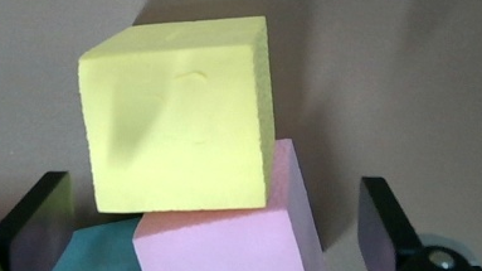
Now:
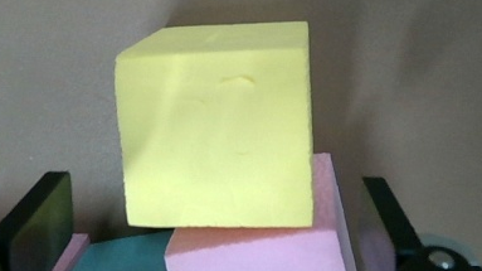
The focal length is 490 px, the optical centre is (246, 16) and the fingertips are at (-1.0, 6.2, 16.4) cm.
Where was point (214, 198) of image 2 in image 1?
[175, 184]
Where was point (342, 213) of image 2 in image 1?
[303, 194]
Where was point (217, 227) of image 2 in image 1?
[179, 211]
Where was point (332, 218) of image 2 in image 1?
[285, 199]
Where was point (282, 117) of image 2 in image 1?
[234, 108]
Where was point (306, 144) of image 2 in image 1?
[256, 132]
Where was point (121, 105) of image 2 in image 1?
[85, 101]
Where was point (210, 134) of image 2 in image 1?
[169, 126]
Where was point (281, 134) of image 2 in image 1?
[233, 124]
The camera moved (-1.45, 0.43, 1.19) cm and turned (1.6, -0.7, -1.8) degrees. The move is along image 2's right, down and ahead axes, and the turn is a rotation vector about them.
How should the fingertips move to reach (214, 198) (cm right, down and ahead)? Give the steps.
Same point in image 1: (175, 184)
Lens distortion: small
With the camera's turn undone = (175, 184) rotated by (-1.6, 0.7, 1.8) degrees = (175, 197)
Parallax in x = 175 - 214 = -39 px
Pixels from centre = 175 - 246 = -71 px
Depth = (focal length * move right - pixels from centre * move ahead) / parallax = (490 * (-1.45) - (-71) * 1.19) / (-39) = (-710.5 - (-84.49)) / (-39) = -626.01 / (-39) = 16.1 cm
Right of the camera = (x - centre x) * depth / focal length = (214 - 246) * 16.1 / 490 = -1.1 cm
Down from the camera = (y - centre y) * depth / focal length = (198 - 16) * 16.1 / 490 = 6.0 cm
From the fingertips = (right, down, depth) - fingertips = (-1.1, 6.0, 16.1) - (-1.0, 6.2, 16.4) = (-0.1, -0.2, -0.3) cm
Is that point where the fingertips would close? yes
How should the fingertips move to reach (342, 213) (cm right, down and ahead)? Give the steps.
Same point in image 1: (303, 194)
Lens distortion: small
With the camera's turn undone = (303, 194) rotated by (-1.6, 0.7, 1.8) degrees = (304, 212)
Parallax in x = 304 - 342 = -38 px
Pixels from centre = 304 - 246 = 58 px
Depth = (focal length * move right - pixels from centre * move ahead) / parallax = (490 * (-1.45) - 58 * 1.19) / (-38) = (-710.5 - 69.02) / (-38) = -779.52 / (-38) = 20.5 cm
Right of the camera = (x - centre x) * depth / focal length = (342 - 246) * 20.5 / 490 = 4.0 cm
Down from the camera = (y - centre y) * depth / focal length = (213 - 16) * 20.5 / 490 = 8.2 cm
From the fingertips = (right, down, depth) - fingertips = (4.0, 8.2, 20.5) - (-1.0, 6.2, 16.4) = (5.0, 2.0, 4.1) cm
Is that point where the fingertips would close? no
